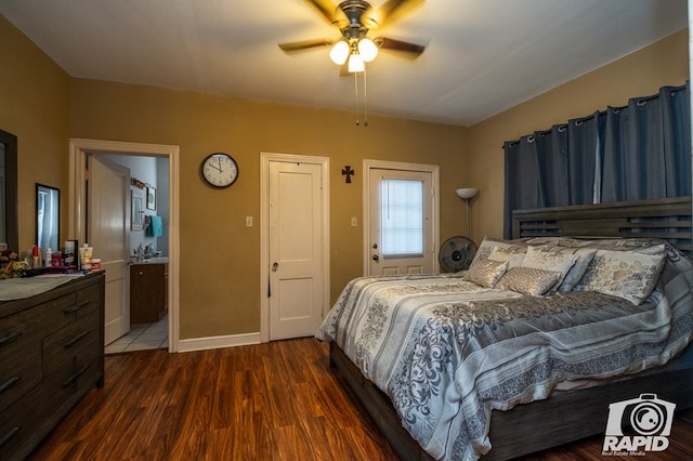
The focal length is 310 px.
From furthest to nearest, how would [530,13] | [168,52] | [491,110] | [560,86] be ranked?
[491,110] > [560,86] > [168,52] > [530,13]

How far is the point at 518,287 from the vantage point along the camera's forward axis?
6.88 ft

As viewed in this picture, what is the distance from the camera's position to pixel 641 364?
1.65 m

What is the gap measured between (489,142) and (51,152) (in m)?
4.31

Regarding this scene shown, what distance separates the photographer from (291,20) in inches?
80.2

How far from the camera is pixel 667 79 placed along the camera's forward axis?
86.6 inches

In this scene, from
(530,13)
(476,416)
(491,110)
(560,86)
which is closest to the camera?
(476,416)

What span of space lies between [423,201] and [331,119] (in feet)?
4.94

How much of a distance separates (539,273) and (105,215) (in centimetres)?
380

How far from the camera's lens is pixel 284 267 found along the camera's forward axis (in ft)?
11.0

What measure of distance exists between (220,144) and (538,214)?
321cm

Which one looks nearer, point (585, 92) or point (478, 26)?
point (478, 26)

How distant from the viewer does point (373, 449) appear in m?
1.65

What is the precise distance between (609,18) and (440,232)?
2440 mm

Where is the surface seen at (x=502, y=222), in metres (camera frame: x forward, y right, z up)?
(3.55, 1.79, 0.09)

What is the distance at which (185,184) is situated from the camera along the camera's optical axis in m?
3.04

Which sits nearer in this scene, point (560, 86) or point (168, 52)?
point (168, 52)

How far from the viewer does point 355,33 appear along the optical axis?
188 centimetres

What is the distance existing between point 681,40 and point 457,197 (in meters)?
2.28

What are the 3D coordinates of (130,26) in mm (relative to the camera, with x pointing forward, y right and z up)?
(2098, -1454, 1374)

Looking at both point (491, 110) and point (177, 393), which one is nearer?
point (177, 393)

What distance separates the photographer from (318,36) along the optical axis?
88.0 inches

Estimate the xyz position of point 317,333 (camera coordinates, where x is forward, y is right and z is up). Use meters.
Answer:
(2.53, -0.23, -0.84)
